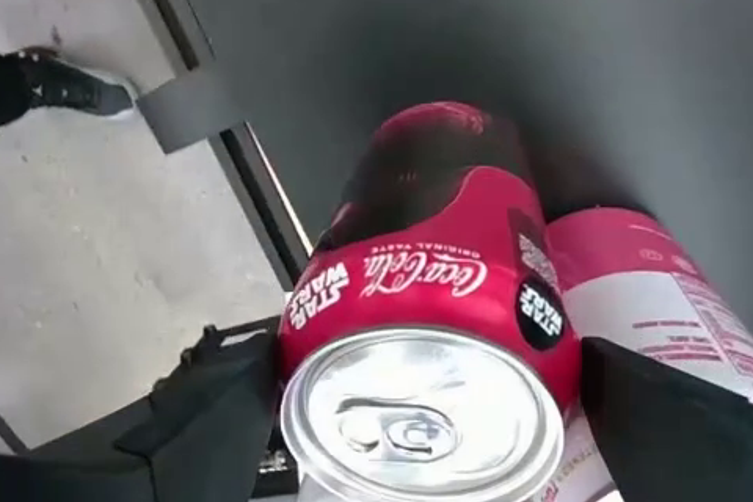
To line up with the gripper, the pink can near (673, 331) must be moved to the left in this image.
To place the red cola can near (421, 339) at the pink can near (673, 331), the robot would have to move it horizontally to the right in the image.
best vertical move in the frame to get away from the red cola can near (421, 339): down
